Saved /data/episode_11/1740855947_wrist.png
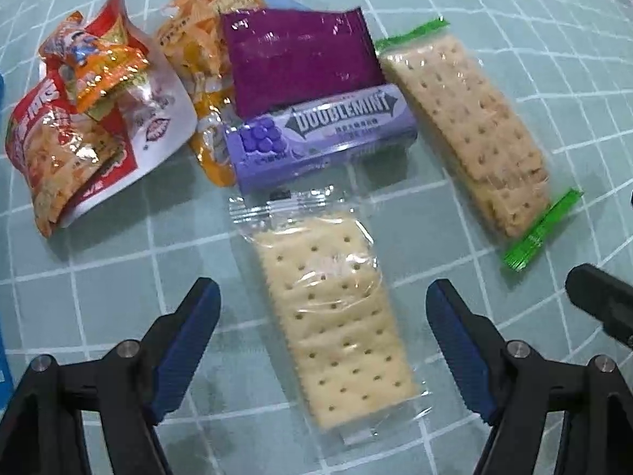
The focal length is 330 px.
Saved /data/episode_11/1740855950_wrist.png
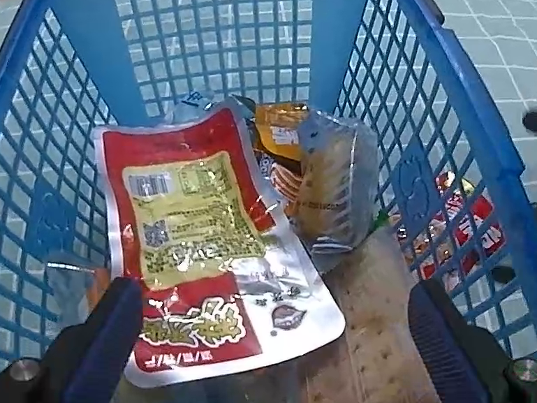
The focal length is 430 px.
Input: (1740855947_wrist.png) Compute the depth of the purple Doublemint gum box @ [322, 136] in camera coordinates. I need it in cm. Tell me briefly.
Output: Around 12.6 centimetres.
